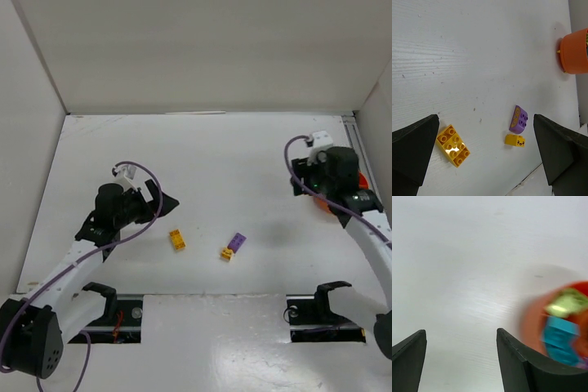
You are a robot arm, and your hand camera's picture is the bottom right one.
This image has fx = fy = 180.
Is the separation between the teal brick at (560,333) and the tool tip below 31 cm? yes
